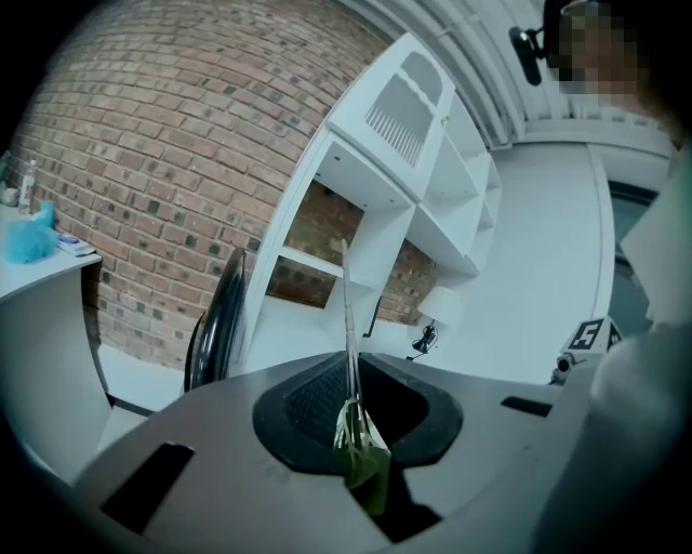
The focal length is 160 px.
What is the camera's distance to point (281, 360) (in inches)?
13.32

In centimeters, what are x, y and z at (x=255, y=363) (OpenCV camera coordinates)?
(-19.5, 18.5, 29.1)

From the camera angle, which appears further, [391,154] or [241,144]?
[241,144]

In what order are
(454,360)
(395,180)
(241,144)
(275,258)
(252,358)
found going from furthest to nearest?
(454,360) > (241,144) > (395,180) > (252,358) > (275,258)

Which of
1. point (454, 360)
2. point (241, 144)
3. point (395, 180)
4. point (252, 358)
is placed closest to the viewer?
point (252, 358)

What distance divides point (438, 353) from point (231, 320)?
103.8 centimetres

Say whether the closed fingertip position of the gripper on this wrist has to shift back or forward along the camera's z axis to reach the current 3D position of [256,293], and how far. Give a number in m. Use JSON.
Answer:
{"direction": "forward", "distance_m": 0.155}

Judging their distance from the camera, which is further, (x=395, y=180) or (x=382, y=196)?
(x=382, y=196)

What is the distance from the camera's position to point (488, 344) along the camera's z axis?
64.6 centimetres

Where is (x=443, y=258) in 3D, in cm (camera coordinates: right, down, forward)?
(49.4, -8.8, 77.6)

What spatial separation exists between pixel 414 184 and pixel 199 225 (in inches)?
25.26

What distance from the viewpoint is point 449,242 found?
0.558m

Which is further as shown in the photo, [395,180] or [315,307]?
[315,307]

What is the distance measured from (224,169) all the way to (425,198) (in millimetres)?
858

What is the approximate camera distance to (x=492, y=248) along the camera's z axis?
0.736 m

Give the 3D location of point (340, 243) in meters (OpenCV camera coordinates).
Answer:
(-0.035, -0.127, 0.659)

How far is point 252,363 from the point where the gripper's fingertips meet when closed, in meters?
0.303

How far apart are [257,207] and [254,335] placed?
39.9 cm

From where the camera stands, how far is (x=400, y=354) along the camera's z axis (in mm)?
680

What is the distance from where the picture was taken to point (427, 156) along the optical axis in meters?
0.366

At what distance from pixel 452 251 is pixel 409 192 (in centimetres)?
40.3

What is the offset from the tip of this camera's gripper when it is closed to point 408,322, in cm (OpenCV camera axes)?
(39.7, 27.4, 94.1)

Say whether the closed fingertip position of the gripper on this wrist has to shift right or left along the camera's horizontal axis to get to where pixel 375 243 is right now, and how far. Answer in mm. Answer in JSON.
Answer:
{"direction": "right", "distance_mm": 72}

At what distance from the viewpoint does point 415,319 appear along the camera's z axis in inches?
42.72

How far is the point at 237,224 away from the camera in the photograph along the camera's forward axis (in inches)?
18.03

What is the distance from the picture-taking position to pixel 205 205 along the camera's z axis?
0.392 metres

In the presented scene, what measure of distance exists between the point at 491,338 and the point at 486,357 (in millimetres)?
104
